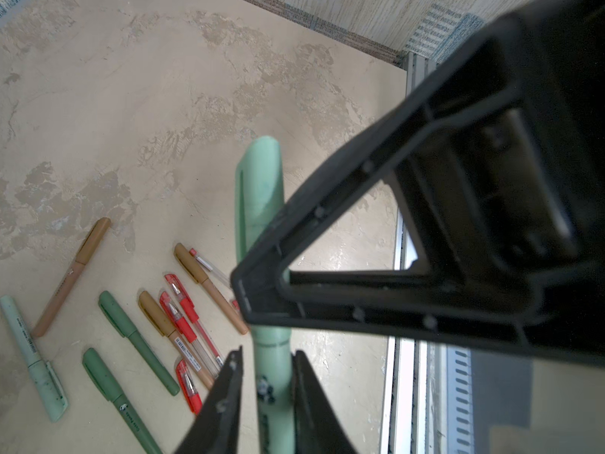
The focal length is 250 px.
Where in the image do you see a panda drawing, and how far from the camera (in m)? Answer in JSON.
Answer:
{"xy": [266, 390], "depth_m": 0.082}

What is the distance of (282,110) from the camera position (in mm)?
453

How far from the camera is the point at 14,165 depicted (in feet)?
0.93

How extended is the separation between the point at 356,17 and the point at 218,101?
0.39m

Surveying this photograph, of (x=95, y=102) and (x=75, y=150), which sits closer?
(x=75, y=150)

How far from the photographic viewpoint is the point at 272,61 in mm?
486

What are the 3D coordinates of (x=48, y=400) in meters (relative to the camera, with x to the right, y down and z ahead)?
(-0.258, 0.166, 0.228)

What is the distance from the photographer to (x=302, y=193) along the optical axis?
0.244ft

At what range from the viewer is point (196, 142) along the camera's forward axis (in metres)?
0.38

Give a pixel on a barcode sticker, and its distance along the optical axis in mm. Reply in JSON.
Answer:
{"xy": [183, 346], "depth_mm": 284}

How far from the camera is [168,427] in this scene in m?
0.26

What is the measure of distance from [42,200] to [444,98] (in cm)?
43.1

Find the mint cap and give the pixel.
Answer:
(263,188)

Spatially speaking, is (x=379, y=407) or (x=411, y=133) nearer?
(x=411, y=133)

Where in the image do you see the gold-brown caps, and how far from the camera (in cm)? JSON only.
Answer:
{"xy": [188, 264], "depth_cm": 31.1}

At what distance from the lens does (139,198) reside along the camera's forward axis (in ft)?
1.07

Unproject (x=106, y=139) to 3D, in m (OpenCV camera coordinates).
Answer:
(-0.290, -0.121, 0.335)

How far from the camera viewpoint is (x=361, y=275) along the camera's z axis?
9.2 centimetres

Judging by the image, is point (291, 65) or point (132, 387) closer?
point (132, 387)

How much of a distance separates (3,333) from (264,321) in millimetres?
366

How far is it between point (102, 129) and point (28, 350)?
278 mm
